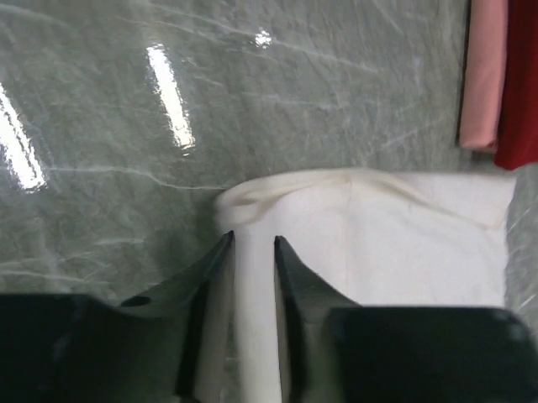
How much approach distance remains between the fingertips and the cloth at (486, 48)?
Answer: 20.5 cm
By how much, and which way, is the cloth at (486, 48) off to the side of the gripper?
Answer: 19.3 cm right
